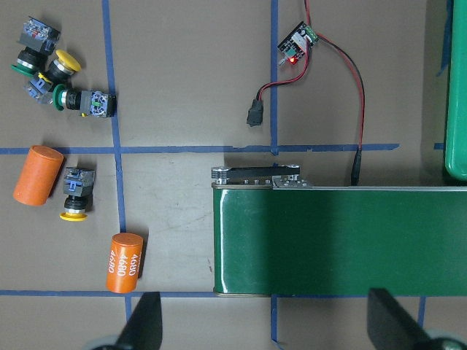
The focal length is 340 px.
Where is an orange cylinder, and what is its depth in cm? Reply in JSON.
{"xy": [42, 163], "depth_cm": 48.7}
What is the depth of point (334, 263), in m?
0.461
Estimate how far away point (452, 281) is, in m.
0.462
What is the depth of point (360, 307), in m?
0.549
